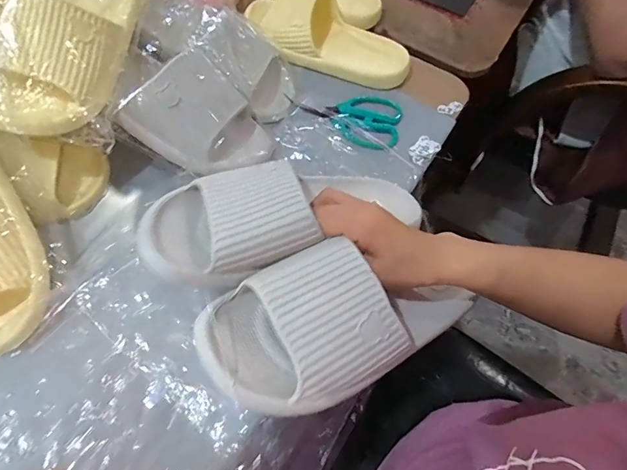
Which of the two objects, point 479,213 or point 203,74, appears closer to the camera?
point 203,74

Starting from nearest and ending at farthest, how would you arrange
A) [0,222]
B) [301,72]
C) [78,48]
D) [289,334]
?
[289,334] → [0,222] → [78,48] → [301,72]

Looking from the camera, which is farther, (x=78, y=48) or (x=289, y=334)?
(x=78, y=48)

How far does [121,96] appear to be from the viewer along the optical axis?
0.414m

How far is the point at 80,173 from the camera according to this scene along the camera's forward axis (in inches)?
17.15

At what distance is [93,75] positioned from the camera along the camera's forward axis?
0.388 metres

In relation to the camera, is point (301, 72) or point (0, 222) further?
point (301, 72)

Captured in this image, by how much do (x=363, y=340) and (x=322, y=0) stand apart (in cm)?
49.1

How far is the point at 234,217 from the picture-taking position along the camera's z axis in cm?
31.2

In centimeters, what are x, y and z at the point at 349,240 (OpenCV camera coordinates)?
(2.7, 0.5, 31.9)

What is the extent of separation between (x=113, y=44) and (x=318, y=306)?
0.346 metres

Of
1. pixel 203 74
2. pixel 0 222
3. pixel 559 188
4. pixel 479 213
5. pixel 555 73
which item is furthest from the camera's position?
pixel 479 213

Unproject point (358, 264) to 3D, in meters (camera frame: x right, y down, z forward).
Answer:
(0.033, 0.023, 0.306)

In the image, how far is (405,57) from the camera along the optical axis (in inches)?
22.92

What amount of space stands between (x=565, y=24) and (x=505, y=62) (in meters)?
0.169

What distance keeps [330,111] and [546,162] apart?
60.5 centimetres

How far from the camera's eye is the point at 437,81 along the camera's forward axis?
602 millimetres

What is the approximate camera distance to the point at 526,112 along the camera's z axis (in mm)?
878

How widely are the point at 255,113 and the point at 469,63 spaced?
0.350 meters

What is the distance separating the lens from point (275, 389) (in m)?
0.289

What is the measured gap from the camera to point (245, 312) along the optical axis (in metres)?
0.320

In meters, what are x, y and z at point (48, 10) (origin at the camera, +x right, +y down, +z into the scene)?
(-0.247, -0.209, 0.357)

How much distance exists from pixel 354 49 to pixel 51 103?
1.287 feet
